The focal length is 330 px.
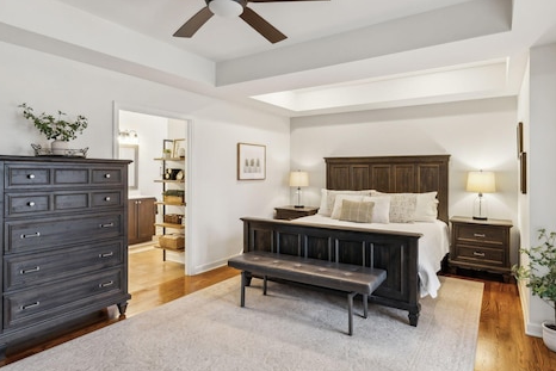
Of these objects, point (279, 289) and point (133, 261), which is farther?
point (133, 261)

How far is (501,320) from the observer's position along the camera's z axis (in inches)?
117

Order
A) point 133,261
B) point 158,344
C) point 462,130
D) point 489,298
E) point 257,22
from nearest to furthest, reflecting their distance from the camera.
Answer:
point 257,22, point 158,344, point 489,298, point 462,130, point 133,261

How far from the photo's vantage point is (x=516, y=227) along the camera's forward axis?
166 inches

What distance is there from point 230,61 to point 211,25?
0.95 m

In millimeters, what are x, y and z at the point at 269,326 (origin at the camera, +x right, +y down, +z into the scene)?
(-59, 1221, 3028)

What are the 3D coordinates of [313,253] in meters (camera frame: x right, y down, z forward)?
(0.40, 0.73, 3.65)

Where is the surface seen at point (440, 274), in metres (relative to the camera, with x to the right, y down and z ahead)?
(2.19, 1.19, 4.34)

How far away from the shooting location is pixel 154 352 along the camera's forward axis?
2.71 meters

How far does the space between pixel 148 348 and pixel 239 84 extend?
279cm

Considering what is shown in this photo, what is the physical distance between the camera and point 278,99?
5425 millimetres

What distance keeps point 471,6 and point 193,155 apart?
3.55 m

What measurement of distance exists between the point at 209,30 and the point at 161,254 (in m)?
3.98

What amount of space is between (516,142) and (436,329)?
292 cm

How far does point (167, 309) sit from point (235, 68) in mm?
2708

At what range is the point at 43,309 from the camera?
9.62 feet

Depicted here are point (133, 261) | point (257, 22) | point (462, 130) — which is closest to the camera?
point (257, 22)

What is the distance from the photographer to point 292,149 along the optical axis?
21.1 ft

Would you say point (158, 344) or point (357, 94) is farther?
point (357, 94)

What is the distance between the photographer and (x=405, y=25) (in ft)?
8.98

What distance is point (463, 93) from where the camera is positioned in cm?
414

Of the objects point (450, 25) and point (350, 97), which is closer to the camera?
point (450, 25)

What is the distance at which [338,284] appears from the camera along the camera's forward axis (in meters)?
2.84
